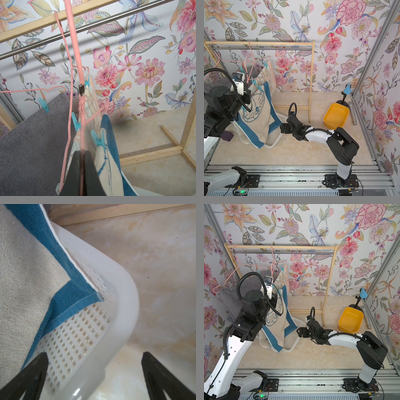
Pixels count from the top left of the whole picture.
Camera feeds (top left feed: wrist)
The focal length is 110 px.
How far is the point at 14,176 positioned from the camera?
32.4cm

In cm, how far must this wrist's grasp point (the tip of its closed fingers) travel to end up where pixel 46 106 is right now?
31.8

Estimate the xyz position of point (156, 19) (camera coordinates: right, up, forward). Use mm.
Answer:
(234, 300, 478)

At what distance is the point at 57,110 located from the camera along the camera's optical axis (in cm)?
40.2

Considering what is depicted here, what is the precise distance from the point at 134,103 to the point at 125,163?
300mm

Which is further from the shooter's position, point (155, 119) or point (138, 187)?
point (155, 119)

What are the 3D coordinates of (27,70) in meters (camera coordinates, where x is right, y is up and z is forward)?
(-0.320, 0.119, 0.457)

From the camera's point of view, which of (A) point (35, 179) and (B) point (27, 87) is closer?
(A) point (35, 179)

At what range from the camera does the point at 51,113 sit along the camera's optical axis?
0.39 meters

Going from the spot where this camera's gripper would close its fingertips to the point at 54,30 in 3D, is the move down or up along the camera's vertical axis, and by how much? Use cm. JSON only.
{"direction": "up", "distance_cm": 30.1}

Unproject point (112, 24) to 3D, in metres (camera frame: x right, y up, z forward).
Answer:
(0.056, 0.277, 0.451)

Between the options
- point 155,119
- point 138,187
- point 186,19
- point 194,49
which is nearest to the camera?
point 138,187

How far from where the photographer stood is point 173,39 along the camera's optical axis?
537 millimetres

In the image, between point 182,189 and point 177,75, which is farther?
point 177,75

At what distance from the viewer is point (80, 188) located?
7.0cm

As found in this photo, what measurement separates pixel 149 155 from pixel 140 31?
521 mm

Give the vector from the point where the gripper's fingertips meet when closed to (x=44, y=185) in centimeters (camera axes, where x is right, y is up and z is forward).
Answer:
(-20.0, -27.1, 31.5)

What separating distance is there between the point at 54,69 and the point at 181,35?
0.58 metres

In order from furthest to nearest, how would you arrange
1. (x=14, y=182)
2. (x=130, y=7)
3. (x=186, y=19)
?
1. (x=186, y=19)
2. (x=130, y=7)
3. (x=14, y=182)

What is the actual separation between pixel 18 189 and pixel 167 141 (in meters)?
0.66

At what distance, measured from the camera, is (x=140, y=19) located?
465mm

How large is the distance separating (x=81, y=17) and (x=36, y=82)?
32.7 centimetres

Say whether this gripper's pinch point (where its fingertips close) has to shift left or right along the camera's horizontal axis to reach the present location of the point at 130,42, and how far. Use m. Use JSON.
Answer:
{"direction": "right", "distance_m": 0.150}

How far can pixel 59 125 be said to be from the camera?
0.43m

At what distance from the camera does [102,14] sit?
42.7cm

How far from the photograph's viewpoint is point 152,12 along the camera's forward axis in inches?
18.23

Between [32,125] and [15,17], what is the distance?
37.4cm
